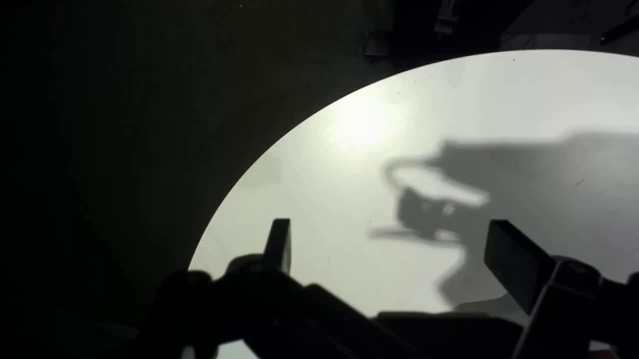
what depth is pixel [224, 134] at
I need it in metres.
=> It's roughly 1.42 m from the lens.
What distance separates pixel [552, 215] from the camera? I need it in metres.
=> It's about 0.45 m away.
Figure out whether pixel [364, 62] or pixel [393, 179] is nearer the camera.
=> Looks like pixel [393, 179].
